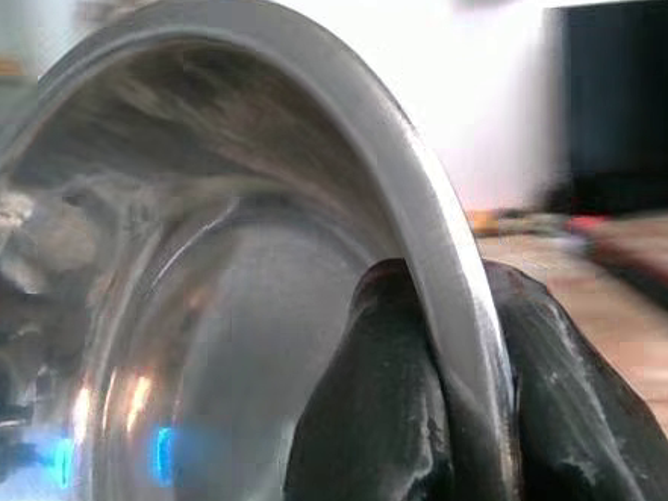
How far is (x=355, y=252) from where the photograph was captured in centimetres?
12.4

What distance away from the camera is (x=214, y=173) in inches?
5.71

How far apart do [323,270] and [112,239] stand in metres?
0.066

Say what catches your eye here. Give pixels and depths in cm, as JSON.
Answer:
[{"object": "steel bowl", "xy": [164, 336], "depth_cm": 16.6}]

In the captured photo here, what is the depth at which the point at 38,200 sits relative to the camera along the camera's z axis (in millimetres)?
160

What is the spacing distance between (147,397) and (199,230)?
0.047m

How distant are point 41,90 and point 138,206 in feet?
0.118

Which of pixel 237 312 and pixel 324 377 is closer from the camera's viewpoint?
pixel 324 377

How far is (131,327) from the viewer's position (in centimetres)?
17.0

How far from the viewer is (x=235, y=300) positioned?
0.494 feet

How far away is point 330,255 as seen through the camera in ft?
0.424

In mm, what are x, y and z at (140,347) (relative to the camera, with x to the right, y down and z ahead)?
(-52, 26, 169)

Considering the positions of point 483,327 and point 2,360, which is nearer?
point 483,327

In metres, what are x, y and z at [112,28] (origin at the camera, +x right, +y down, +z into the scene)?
(-0.041, -0.041, 0.116)

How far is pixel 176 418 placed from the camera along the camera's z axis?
16.2 centimetres

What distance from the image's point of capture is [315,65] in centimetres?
8.2

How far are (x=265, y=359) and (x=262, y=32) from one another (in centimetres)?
7.7

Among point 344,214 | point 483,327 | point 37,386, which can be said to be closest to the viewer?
point 483,327
